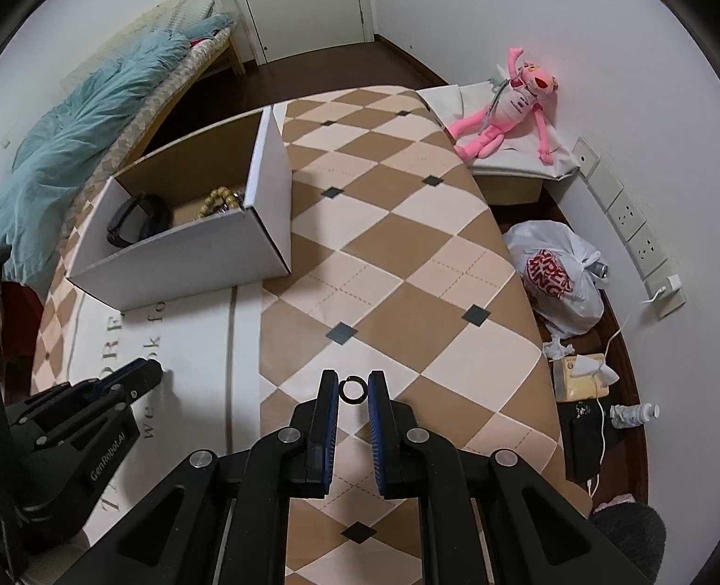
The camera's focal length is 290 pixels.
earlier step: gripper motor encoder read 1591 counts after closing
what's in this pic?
A two-jaw gripper with a small dark ring at its tips, over a patterned table with an open white box on it.
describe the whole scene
A gripper with a small dark ring between its tips is over a table covered in a brown, cream and white diamond pattern, with an open white box toward the back left. Another black robot part pokes in from the left, and a bed with blue fabric is behind it. On the right there's a pink plush toy, a white plastic bag and a row of wall sockets.
Length of the straight line joining the checkered tablecloth located at (401, 268) and the spot at (195, 337), in inches?
6.0 in
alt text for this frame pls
A robot gripper holds a small dark ring above a table with a diamond-patterned cover.
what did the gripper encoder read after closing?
1591 counts
